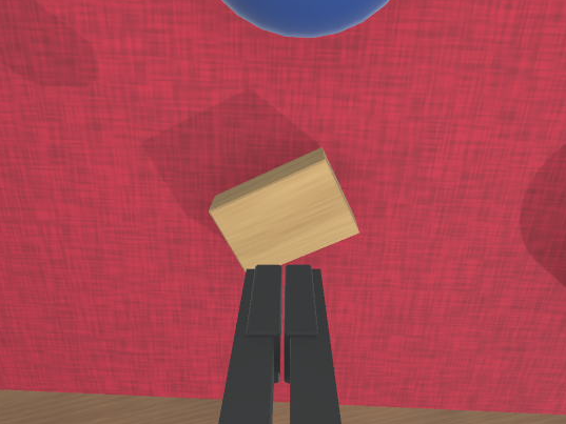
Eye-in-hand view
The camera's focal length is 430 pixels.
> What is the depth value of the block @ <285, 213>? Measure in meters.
Somewhere near 0.169 meters.
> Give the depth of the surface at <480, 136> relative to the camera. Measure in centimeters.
About 17.3 centimeters.
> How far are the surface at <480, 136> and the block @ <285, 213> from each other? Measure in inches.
Straight line: 3.3 inches.
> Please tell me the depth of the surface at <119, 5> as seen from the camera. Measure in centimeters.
15.5 centimeters, roughly.
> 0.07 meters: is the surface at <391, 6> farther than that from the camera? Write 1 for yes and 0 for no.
1
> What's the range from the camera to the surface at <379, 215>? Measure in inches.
7.4 inches or so.
